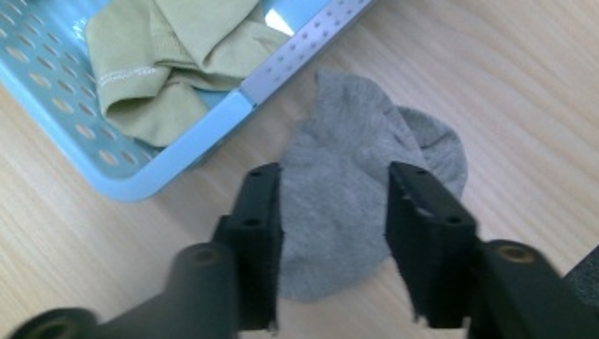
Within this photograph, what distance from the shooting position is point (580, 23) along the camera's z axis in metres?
0.21

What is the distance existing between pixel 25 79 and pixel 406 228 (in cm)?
15.5

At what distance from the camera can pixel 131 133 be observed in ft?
0.62

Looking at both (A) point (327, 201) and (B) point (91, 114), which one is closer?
(B) point (91, 114)

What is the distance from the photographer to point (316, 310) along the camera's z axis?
222mm

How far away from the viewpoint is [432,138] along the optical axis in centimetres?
20.3

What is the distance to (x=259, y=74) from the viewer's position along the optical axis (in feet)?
0.46

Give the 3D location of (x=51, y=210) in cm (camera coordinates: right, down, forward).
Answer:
(-15.2, 2.5, 23.3)

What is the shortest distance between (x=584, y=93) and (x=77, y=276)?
0.32m

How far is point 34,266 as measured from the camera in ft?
0.77

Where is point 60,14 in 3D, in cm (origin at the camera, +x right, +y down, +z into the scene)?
(-14.5, -9.4, 23.0)

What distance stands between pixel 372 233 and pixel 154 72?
146 millimetres

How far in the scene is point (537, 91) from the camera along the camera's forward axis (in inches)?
8.41

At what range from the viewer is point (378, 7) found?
0.721 ft

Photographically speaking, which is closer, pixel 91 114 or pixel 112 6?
pixel 91 114

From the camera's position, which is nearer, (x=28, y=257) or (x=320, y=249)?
(x=320, y=249)

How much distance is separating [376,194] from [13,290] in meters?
0.23
